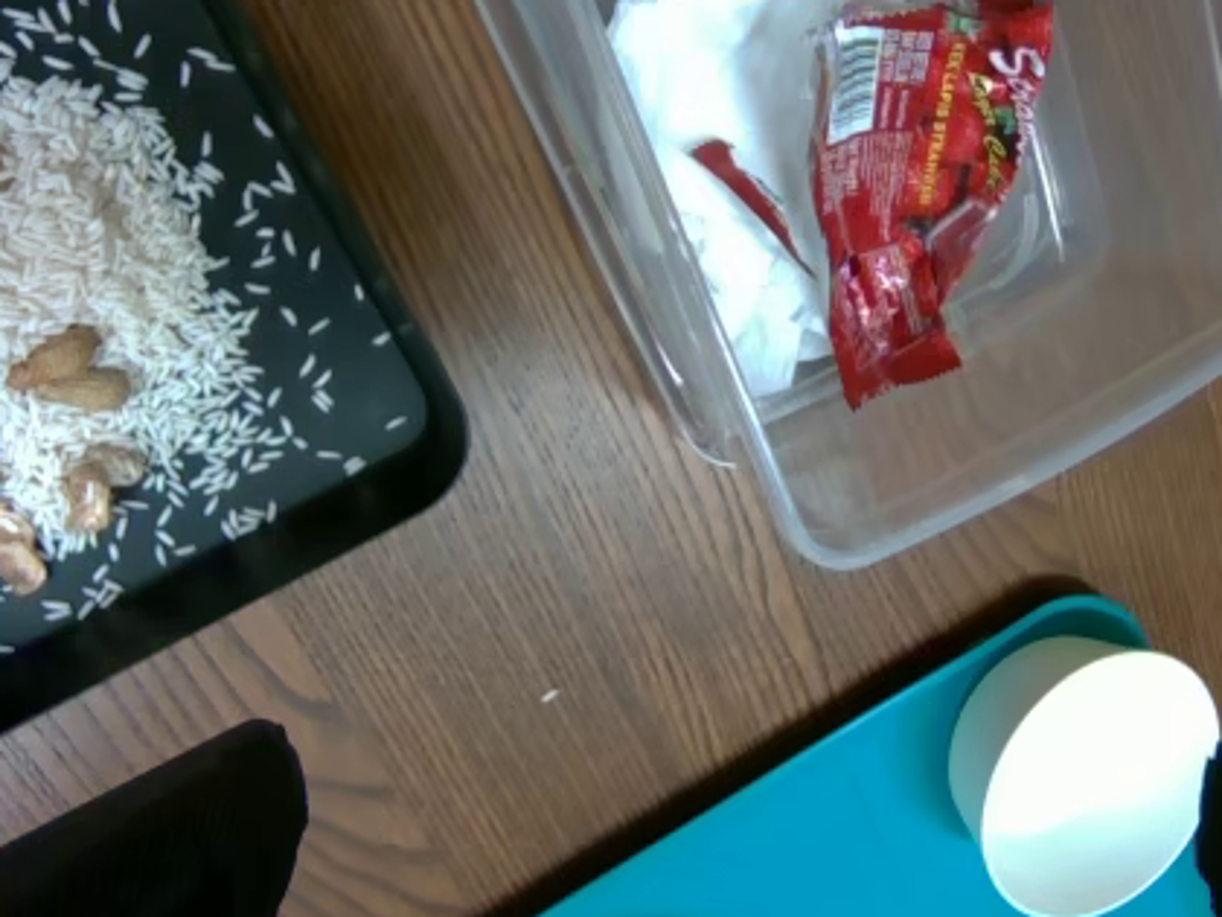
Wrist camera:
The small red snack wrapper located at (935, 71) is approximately 6.1 cm in width.
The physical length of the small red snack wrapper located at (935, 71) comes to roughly 11.3 cm.
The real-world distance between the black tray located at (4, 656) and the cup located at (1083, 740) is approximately 37.3 cm.
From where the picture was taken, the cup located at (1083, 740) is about 37.9 cm away.
